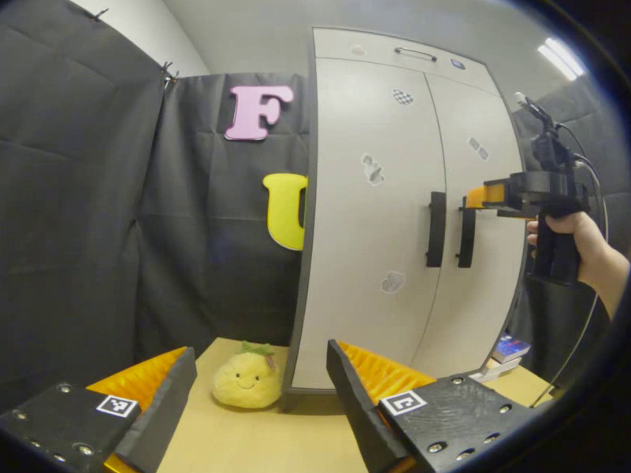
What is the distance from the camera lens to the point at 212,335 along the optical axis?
96.7 cm

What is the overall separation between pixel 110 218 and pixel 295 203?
69.1 centimetres

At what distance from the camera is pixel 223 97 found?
92.1cm

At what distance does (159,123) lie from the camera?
0.84 meters

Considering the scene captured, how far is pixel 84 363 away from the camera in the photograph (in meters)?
0.45

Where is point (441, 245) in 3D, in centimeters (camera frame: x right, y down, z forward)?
(24.1, 2.1, 43.6)

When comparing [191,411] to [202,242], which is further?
[202,242]

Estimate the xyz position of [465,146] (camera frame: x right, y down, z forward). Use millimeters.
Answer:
(357, -217, 470)

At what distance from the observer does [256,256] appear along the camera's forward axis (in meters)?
0.95

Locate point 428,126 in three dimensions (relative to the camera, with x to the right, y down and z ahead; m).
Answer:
(0.262, -0.259, 0.462)

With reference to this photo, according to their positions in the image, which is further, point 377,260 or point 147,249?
point 147,249

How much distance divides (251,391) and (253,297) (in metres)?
0.50

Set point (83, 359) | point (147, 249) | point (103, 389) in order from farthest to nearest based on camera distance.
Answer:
point (147, 249) → point (83, 359) → point (103, 389)

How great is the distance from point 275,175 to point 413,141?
0.62 m

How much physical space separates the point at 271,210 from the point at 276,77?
747mm

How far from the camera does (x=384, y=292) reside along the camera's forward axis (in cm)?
47.4

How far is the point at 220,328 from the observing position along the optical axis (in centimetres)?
96.2

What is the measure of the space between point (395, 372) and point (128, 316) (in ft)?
3.33

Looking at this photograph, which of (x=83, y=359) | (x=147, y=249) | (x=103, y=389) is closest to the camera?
(x=103, y=389)

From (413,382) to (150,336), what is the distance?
3.856ft

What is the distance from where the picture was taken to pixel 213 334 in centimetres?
96.5

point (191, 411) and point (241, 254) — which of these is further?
point (241, 254)

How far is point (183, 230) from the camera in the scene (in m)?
0.89
